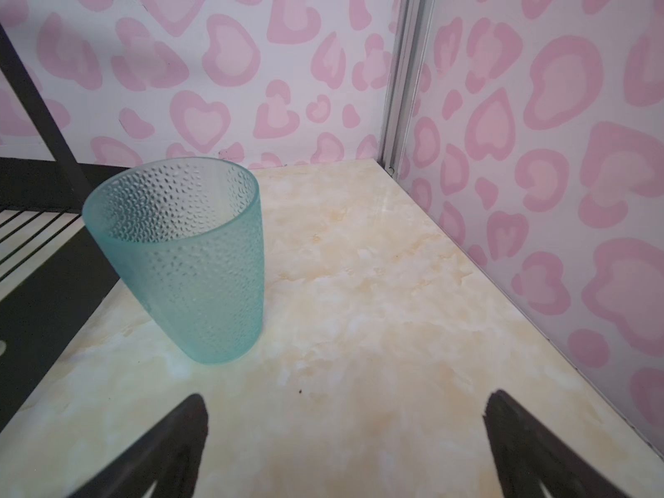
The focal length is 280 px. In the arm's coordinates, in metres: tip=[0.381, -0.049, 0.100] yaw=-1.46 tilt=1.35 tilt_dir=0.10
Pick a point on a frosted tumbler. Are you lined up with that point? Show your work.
Frosted tumbler: at (173, 215)
Where the gripper would land if lowered straight down: (332, 487)
Gap right in the image ≈ -0.109 m
Gap up in the image ≈ 0.114 m
Image right, in the arm's axes = (cos(yaw), sin(yaw)) = (cos(-1.46), sin(-1.46)) = (0.111, -0.994)
Image up, in the arm's axes = (-sin(yaw), cos(yaw)) = (0.994, 0.111)
Move = gap right × image right + gap up × image up = -0.109 × (0.111, -0.994) + 0.114 × (0.994, 0.111) = (0.101, 0.121) m
New position = tip + move = (0.381, -0.049) + (0.101, 0.121) = (0.482, 0.072) m
Length of the move = √(0.101² + 0.121²) = 0.158 m
Lined up (within 0.02 m)? 0.158 ≥ 0.02, so no
